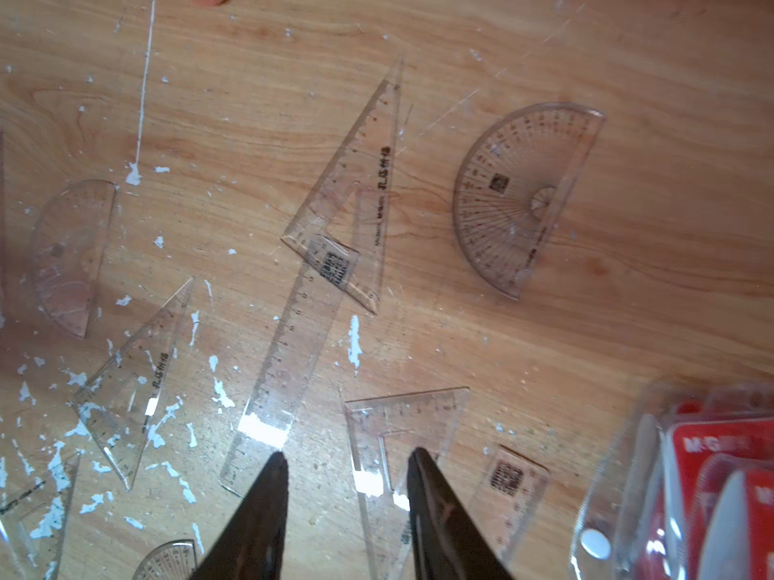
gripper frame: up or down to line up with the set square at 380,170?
up
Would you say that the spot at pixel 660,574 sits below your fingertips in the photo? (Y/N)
Y
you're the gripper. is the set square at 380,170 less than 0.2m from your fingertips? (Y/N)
Y
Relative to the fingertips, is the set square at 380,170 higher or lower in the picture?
higher
